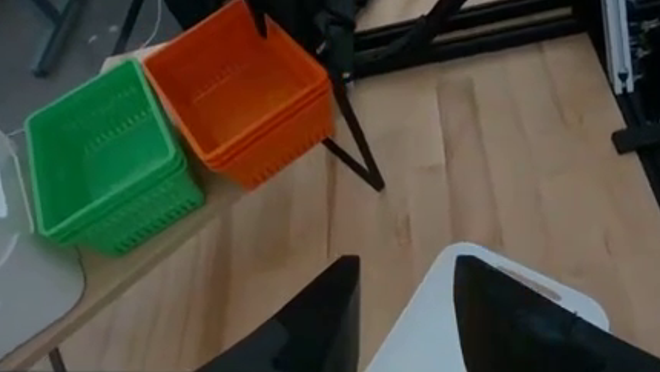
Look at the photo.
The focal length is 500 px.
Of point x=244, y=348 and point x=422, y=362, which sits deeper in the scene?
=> point x=422, y=362
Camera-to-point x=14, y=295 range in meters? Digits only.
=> 0.372
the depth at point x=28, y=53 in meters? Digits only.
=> 2.822
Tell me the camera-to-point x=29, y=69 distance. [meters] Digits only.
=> 2.707
